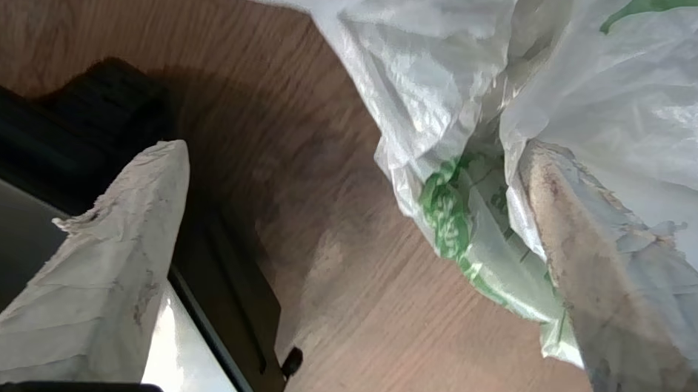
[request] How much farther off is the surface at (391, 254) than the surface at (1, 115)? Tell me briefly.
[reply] Close to 276 mm.
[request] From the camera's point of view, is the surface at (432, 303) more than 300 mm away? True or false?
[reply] true
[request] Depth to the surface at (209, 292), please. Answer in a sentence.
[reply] The depth is 305 mm.
